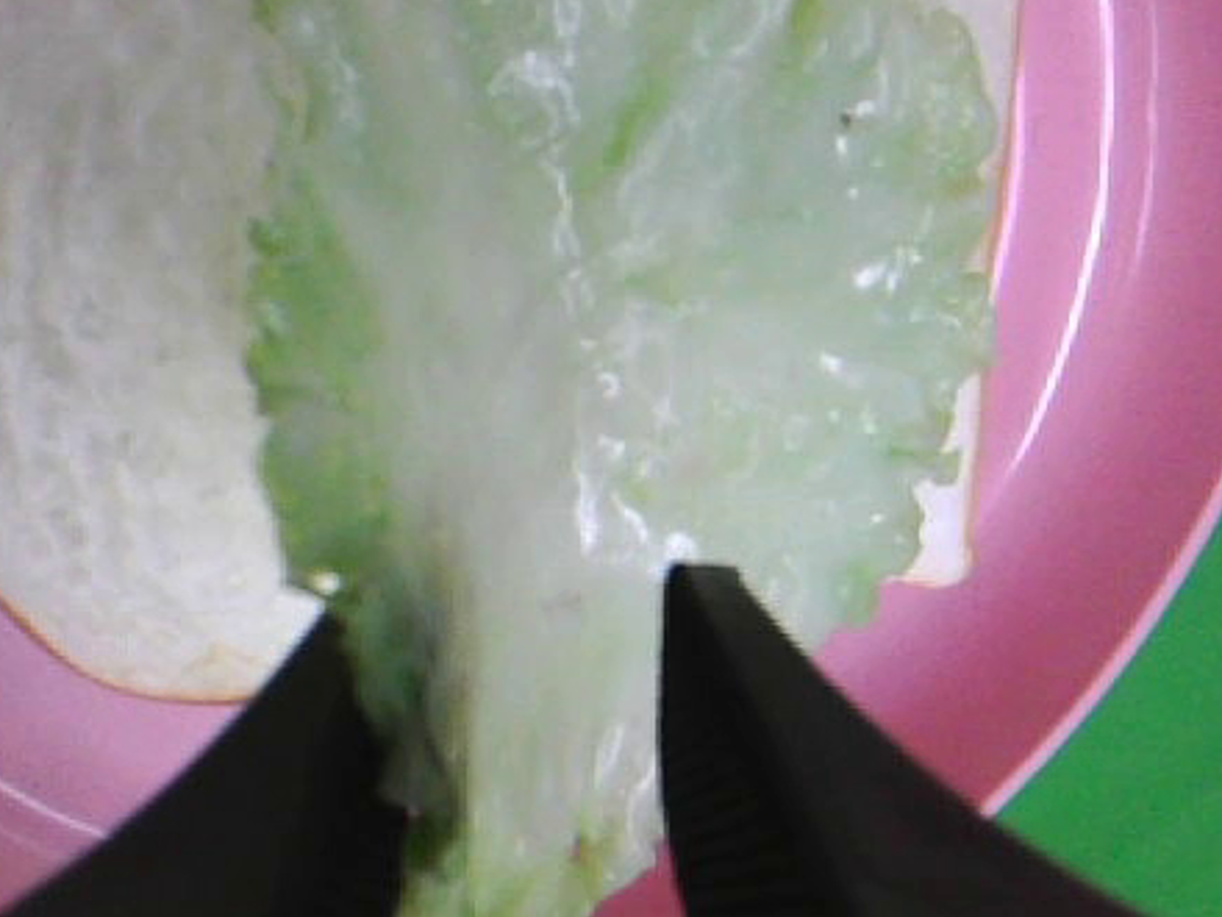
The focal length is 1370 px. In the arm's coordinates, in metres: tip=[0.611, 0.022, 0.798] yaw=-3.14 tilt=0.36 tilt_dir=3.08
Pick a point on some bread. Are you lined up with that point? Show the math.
Bread: pixel (37, 398)
Where the gripper would land: (530, 666)
Error right in the picture: about -0.038 m
Error up in the picture: about 0.012 m
Picture right, in the arm's axes = (cos(yaw), sin(yaw)) = (cos(-3.14), sin(-3.14)) = (-1.000, -0.002)
Picture up, in the arm's axes = (-sin(yaw), cos(yaw)) = (0.002, -1.000)
Move = error right * picture right + error up * picture up = -0.038 * (-1.000, -0.002) + 0.012 * (0.002, -1.000) = (0.038, -0.012) m
Goal = tip + move = (0.611, 0.022) + (0.038, -0.012) = (0.649, 0.010) m
Distance to move = sqrt(0.038^2 + (-0.012)^2) = 0.040 m
Lined up (within 0.02 m)? 0.040 >= 0.02, so no
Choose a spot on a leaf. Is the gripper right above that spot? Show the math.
Leaf: pixel (617, 257)
Where the gripper would land: (530, 666)
Error right in the picture: about 0.009 m
Error up in the picture: about 0.035 m
Picture right, in the arm's axes = (cos(yaw), sin(yaw)) = (cos(-3.14), sin(-3.14)) = (-1.000, -0.002)
Picture up, in the arm's axes = (-sin(yaw), cos(yaw)) = (0.002, -1.000)
Move = error right * picture right + error up * picture up = 0.009 * (-1.000, -0.002) + 0.035 * (0.002, -1.000) = (-0.009, -0.035) m
Goal = tip + move = (0.611, 0.022) + (-0.009, -0.035) = (0.602, -0.013) m
Distance to move = sqrt((-0.009)^2 + (-0.035)^2) = 0.036 m
Lined up (within 0.02 m)? 0.036 >= 0.02, so no
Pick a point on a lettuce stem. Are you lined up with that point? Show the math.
Lettuce stem: pixel (509, 729)
Where the gripper would land: (530, 666)
Error right in the picture: about -0.007 m
Error up in the picture: about 0.005 m, after correcting for the viewing angle (in raw pixels, the point is below the landing spot)
Picture right, in the arm's axes = (cos(yaw), sin(yaw)) = (cos(-3.14), sin(-3.14)) = (-1.000, -0.002)
Picture up, in the arm's axes = (-sin(yaw), cos(yaw)) = (0.002, -1.000)
Move = error right * picture right + error up * picture up = -0.007 * (-1.000, -0.002) + 0.005 * (0.002, -1.000) = (0.007, -0.005) m
Goal = tip + move = (0.611, 0.022) + (0.007, -0.005) = (0.618, 0.017) m
Distance to move = sqrt(0.007^2 + (-0.005)^2) = 0.009 m
Lined up (within 0.02 m)? 0.009 < 0.02, so yes
